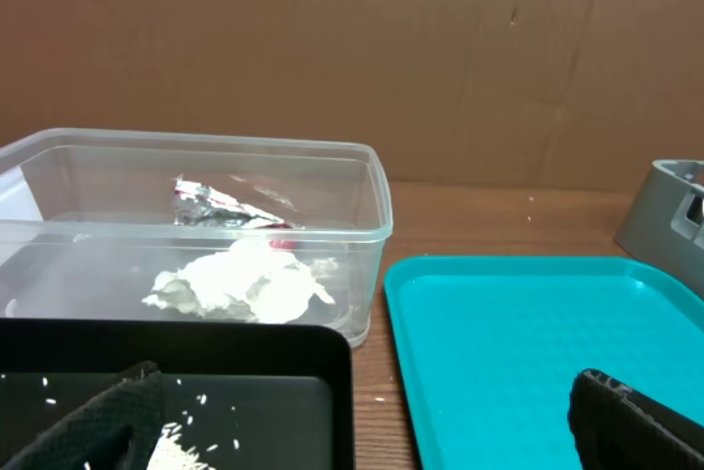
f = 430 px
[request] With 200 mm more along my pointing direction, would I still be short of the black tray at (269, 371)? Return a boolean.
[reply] False
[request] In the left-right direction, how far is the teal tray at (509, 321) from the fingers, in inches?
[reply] It's 4.8 in to the right.
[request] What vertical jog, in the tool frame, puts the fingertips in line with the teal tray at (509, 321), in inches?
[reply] For the arm to point straight at the teal tray at (509, 321), its up/down shift in gripper coordinates is 6.2 in down.
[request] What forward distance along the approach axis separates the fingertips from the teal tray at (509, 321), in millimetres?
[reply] 228 mm forward.
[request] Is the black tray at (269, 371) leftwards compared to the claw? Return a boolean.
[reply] True
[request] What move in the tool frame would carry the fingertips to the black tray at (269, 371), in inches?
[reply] You'd move 2.7 in to the left, 5.6 in down and 6.0 in forward.
